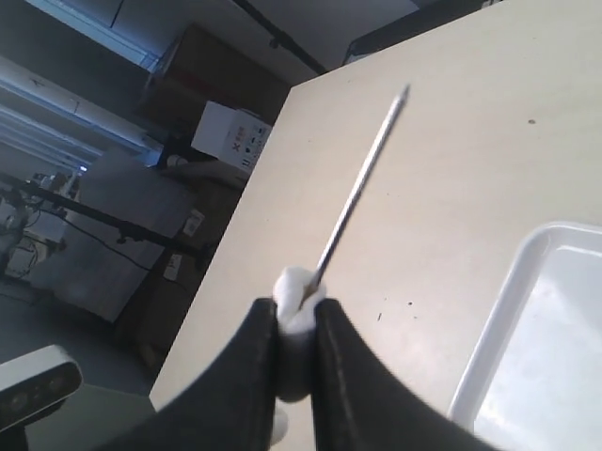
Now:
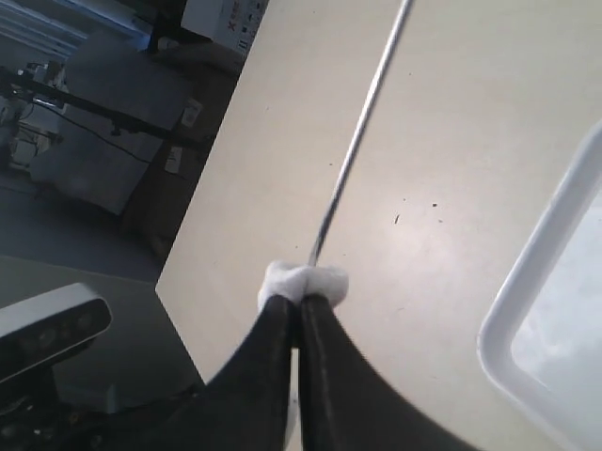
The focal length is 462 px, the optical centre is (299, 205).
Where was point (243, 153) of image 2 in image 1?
[243, 259]
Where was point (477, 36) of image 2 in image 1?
[438, 166]
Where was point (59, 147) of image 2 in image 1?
[62, 254]
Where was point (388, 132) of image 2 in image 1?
[371, 241]
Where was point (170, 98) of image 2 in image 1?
[174, 209]
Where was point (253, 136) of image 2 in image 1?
[253, 244]
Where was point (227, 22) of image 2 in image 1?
[232, 143]
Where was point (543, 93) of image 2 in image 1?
[488, 212]
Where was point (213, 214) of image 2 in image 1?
[213, 317]
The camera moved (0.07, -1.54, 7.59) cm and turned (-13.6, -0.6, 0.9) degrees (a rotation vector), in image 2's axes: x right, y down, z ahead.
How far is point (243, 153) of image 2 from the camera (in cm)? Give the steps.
In image 1: (243, 259)
Lens distortion: small
Corrected for the turn = (243, 259) rotated by (13.6, 0.6, -0.9) degrees = (248, 150)
Shift in x = 248 - 243 = 5 px, too small to triangulate
Estimated depth: about 77.2 cm
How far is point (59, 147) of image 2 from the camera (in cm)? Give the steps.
In image 1: (62, 254)
Lens distortion: small
Corrected for the turn = (62, 254) rotated by (13.6, 0.6, -0.9) degrees = (68, 148)
Shift in x = 68 - 59 = 9 px, too small to triangulate
Estimated depth: about 189.6 cm
